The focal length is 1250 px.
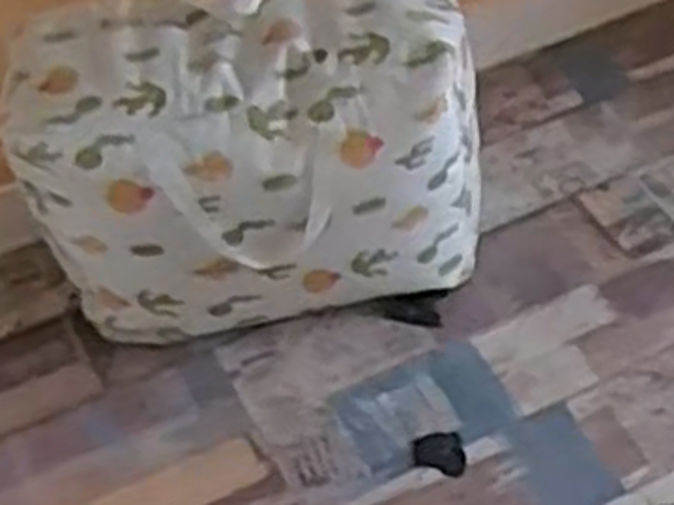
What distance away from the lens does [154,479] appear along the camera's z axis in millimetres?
1824

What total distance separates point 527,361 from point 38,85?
0.82m

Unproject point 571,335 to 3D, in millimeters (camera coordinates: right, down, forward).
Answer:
(362, 128, 1901)

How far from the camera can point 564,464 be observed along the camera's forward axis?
1731mm

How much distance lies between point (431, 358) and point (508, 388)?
0.14 metres

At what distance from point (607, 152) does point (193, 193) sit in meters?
0.84

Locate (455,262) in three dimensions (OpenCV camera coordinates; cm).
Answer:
(18.5, 1.6, 193.1)

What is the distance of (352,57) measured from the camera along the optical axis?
1682 millimetres

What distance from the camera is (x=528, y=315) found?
6.375ft

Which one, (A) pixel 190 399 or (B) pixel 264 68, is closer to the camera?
(B) pixel 264 68

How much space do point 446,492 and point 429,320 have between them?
0.34 m

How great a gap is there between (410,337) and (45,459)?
573 millimetres

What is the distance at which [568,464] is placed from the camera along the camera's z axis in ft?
5.68

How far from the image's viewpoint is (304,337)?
6.323ft

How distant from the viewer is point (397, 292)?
1911mm

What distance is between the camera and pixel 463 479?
1.74 metres

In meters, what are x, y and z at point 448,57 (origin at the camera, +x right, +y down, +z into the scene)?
(0.152, -0.262, 1.709)

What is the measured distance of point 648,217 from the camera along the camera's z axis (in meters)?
2.07

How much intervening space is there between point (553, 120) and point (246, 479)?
89.2 cm
